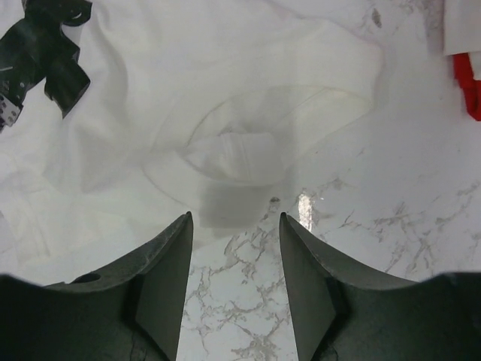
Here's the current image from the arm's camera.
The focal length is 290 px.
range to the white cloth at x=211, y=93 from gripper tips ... 11.3 centimeters.
